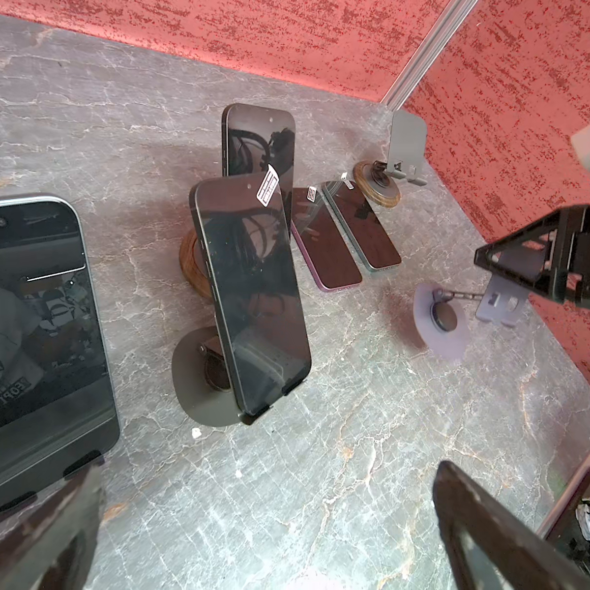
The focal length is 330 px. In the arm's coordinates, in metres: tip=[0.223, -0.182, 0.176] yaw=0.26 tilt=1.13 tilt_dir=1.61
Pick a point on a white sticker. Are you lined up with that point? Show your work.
White sticker: at (270, 181)
Where the gripper would land if it went straight down: (161, 520)
Error right in the image ≈ 0.021 m
Error up in the image ≈ 0.180 m
Image right, in the arm's axes = (cos(yaw), sin(yaw)) = (cos(0.26), sin(0.26)) = (0.966, 0.257)
Image up, in the arm's axes = (-sin(yaw), cos(yaw)) = (-0.257, 0.966)
Move = error right × image right + error up × image up = 0.021 × (0.966, 0.257) + 0.180 × (-0.257, 0.966) = (-0.026, 0.179) m
Target = tip + move = (0.223, -0.182) + (-0.026, 0.179) = (0.197, -0.003) m
Distance to move = √((-0.026)² + 0.179²) = 0.181 m
Lined up (within 0.02 m)? 0.181 ≥ 0.02, so no
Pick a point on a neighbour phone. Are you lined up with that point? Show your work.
Neighbour phone: at (329, 261)
Where the gripper would land if it went straight down: (161, 520)
Error right in the image ≈ 0.158 m
Error up in the image ≈ 0.252 m
Image right, in the arm's axes = (cos(yaw), sin(yaw)) = (cos(0.26), sin(0.26)) = (0.966, 0.257)
Image up, in the arm's axes = (-sin(yaw), cos(yaw)) = (-0.257, 0.966)
Move = error right × image right + error up × image up = 0.158 × (0.966, 0.257) + 0.252 × (-0.257, 0.966) = (0.088, 0.284) m
Target = tip + move = (0.223, -0.182) + (0.088, 0.284) = (0.311, 0.102) m
Distance to move = √(0.088² + 0.284²) = 0.297 m
Lined up (within 0.02 m)? 0.297 ≥ 0.02, so no
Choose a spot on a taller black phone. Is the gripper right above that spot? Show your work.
Taller black phone: at (257, 128)
Where the gripper would land if it went straight down: (161, 520)
Error right in the image ≈ 0.012 m
Error up in the image ≈ 0.241 m
Image right, in the arm's axes = (cos(yaw), sin(yaw)) = (cos(0.26), sin(0.26)) = (0.966, 0.257)
Image up, in the arm's axes = (-sin(yaw), cos(yaw)) = (-0.257, 0.966)
Move = error right × image right + error up × image up = 0.012 × (0.966, 0.257) + 0.241 × (-0.257, 0.966) = (-0.050, 0.236) m
Target = tip + move = (0.223, -0.182) + (-0.050, 0.236) = (0.173, 0.054) m
Distance to move = √((-0.050)² + 0.236²) = 0.241 m
Lined up (within 0.02 m)? 0.241 ≥ 0.02, so no
